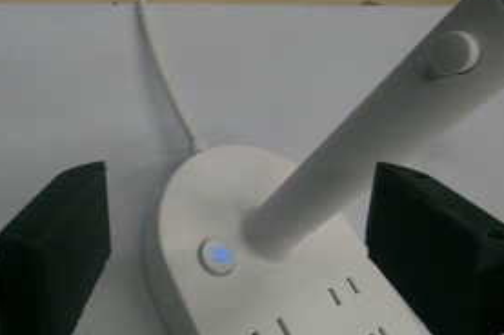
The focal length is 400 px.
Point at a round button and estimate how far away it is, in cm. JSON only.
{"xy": [215, 252], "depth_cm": 16.1}
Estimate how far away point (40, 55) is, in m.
0.228
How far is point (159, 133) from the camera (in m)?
0.227
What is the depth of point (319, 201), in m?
0.136
